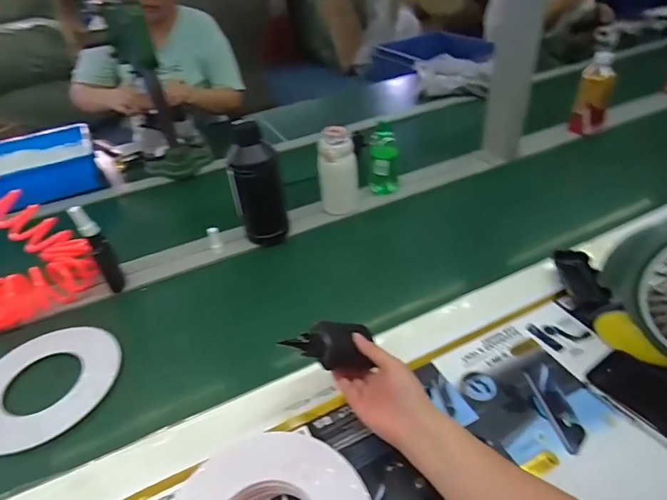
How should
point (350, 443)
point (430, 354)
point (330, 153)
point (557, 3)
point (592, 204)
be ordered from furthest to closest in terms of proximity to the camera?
point (557, 3) > point (592, 204) > point (330, 153) > point (430, 354) > point (350, 443)

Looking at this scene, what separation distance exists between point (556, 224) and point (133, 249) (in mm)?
1156

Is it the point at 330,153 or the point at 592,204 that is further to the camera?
the point at 592,204

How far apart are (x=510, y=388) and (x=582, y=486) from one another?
11.7cm

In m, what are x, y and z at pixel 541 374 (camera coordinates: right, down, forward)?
(0.259, 0.155, 0.524)

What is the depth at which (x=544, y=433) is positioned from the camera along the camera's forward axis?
0.47 metres

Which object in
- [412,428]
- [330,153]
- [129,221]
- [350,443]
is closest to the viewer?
[412,428]

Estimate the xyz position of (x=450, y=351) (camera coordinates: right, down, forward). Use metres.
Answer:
(0.157, 0.137, 0.565)

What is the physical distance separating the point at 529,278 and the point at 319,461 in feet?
1.37

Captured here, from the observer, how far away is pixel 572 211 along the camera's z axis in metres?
1.18

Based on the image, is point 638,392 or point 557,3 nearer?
point 638,392

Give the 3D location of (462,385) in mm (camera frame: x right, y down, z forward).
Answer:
(160, 168, 524)

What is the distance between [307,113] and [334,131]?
119.9 cm

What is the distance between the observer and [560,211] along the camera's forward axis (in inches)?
47.57

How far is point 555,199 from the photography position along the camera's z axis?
3.971ft

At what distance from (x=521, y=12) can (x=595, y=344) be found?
2.262 feet

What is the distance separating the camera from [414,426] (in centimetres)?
43.0

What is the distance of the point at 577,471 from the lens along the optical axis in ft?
1.44

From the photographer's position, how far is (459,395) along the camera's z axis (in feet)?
1.68

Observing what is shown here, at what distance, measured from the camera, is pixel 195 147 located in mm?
1128

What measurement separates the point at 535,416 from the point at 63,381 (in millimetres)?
626

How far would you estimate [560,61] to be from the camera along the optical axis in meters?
1.68
